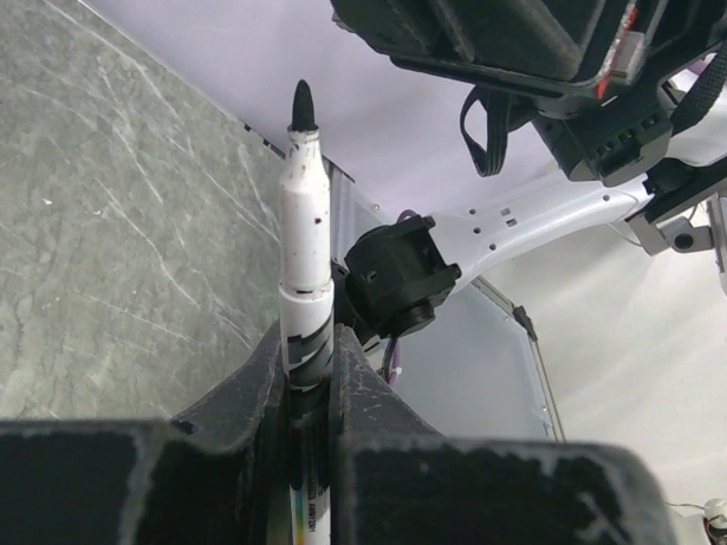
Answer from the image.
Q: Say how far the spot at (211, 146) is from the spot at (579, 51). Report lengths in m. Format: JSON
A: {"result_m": 0.485}
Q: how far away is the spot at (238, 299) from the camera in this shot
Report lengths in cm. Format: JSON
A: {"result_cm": 44.8}
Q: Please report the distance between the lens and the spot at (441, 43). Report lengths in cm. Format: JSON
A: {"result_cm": 11.6}
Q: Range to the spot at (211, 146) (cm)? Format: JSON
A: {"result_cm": 53.6}
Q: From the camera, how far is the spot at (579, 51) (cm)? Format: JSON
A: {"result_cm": 10.6}
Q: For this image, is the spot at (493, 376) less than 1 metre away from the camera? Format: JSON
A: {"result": true}
